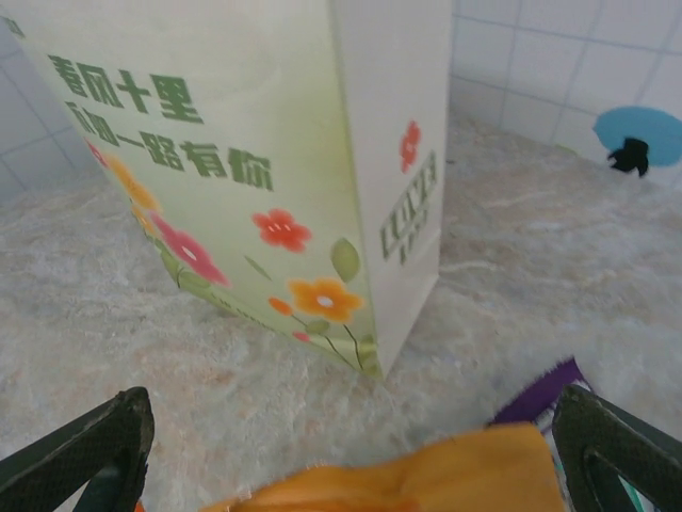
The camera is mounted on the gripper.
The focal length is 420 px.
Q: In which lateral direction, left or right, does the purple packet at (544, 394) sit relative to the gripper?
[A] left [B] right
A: B
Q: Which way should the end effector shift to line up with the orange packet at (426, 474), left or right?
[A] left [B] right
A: B
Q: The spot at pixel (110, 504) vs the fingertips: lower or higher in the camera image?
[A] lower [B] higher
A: A
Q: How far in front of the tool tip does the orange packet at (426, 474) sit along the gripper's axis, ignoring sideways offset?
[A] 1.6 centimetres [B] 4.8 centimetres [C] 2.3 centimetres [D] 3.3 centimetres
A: B
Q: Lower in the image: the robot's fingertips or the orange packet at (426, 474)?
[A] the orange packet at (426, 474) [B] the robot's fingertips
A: A
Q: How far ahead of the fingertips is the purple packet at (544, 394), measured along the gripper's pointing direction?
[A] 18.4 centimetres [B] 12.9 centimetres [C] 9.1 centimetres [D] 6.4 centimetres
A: B
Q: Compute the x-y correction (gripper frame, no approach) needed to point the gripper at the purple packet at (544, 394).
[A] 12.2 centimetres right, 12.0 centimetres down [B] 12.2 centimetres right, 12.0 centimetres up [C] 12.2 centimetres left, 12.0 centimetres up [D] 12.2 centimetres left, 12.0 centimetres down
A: A
